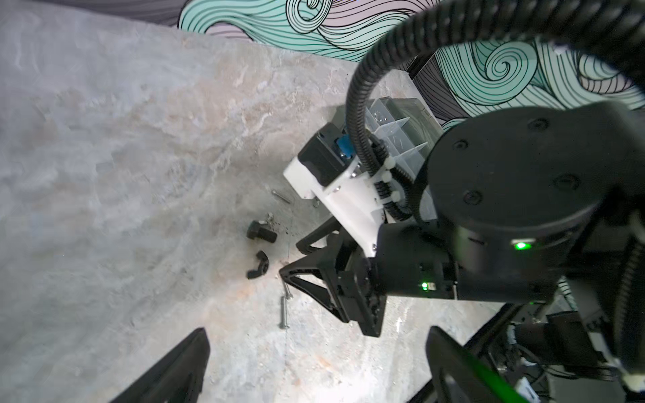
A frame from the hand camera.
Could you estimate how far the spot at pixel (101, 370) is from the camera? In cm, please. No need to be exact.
22
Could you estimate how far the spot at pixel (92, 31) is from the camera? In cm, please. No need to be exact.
37
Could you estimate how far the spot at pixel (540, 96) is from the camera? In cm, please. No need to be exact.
59
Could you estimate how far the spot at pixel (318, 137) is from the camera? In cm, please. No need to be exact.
15
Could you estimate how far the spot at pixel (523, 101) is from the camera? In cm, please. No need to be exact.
61
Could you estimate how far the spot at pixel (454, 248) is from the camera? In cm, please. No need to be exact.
11
